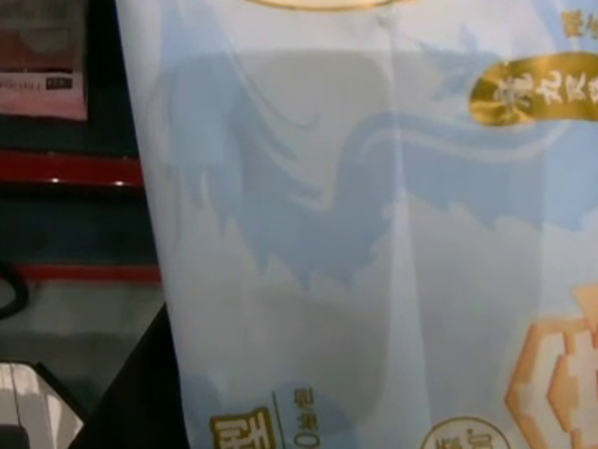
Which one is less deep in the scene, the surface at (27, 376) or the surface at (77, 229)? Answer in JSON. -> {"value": "surface at (27, 376)"}
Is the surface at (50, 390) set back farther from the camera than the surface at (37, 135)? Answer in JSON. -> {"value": true}
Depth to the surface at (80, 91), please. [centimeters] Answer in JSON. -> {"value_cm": 66.0}
